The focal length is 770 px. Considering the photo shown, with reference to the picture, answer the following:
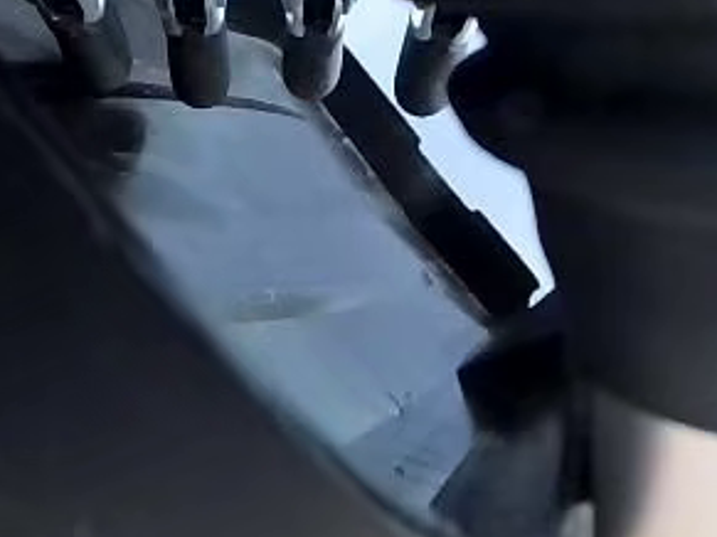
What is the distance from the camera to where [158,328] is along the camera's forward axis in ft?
0.213

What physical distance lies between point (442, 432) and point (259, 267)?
2.56 inches

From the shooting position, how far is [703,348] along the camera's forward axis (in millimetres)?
65

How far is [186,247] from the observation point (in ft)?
0.499

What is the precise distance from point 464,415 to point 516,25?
7.3 centimetres

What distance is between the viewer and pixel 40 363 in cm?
6.7

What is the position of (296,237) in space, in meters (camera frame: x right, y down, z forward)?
(-0.016, -0.008, 0.190)

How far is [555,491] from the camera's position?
3.59 inches

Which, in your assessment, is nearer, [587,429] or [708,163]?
[708,163]

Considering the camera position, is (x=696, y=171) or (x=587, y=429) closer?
(x=696, y=171)

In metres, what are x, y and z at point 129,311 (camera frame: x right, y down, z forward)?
(-0.020, 0.004, 0.064)

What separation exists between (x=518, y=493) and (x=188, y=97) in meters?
0.103

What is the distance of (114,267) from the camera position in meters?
0.063

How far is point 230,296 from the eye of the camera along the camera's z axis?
0.154 meters

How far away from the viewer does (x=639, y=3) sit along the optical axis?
54 mm

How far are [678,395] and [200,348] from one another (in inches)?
1.58

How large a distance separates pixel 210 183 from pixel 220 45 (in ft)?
0.112

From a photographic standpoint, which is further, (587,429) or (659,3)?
(587,429)

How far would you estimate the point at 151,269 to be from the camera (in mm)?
65

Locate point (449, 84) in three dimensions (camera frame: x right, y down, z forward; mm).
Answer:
(8, -17, 74)
